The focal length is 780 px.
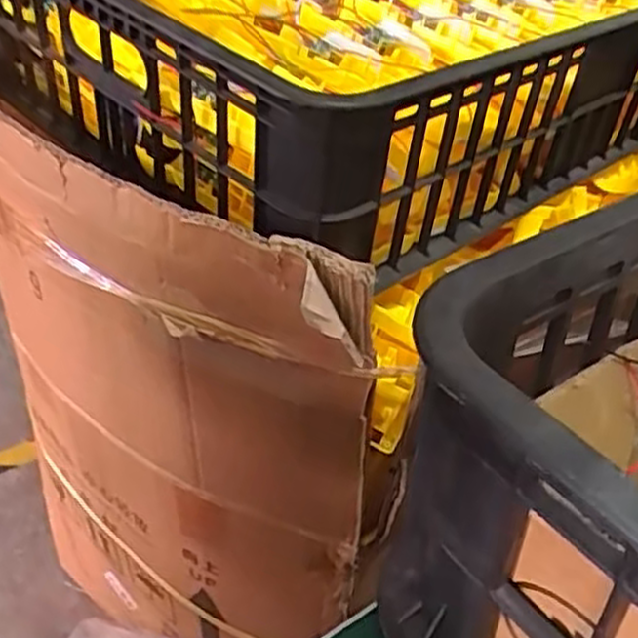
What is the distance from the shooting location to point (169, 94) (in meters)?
0.47

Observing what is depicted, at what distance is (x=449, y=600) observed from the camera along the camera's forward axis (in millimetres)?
265

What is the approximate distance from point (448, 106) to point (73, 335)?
0.32m

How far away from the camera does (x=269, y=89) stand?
37.5 cm

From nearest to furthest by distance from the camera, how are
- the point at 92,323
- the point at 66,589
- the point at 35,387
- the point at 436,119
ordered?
the point at 436,119 < the point at 92,323 < the point at 35,387 < the point at 66,589

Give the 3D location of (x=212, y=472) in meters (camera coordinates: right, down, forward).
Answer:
(-0.077, 0.112, 0.570)

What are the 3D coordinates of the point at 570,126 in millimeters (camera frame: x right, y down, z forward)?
(179, -137, 546)

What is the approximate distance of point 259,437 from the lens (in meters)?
0.52

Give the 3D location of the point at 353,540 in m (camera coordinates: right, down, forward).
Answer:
(0.025, 0.158, 0.555)

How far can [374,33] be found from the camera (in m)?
0.52

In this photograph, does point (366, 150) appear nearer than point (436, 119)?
Yes

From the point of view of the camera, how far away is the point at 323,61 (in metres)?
0.48

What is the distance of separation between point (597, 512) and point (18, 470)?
1.15 meters

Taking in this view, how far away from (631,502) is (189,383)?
38.0 centimetres

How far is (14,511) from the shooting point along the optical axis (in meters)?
1.15

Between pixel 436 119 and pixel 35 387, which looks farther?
pixel 35 387

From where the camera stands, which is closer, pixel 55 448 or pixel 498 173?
pixel 498 173

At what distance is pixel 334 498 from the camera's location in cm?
53.1

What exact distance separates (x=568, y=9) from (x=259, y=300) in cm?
37.6

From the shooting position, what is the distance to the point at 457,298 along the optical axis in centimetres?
21.5

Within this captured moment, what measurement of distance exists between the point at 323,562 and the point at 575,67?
15.34 inches

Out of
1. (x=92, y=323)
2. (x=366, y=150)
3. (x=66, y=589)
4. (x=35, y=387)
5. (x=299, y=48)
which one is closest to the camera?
(x=366, y=150)

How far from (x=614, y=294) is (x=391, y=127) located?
16.6cm
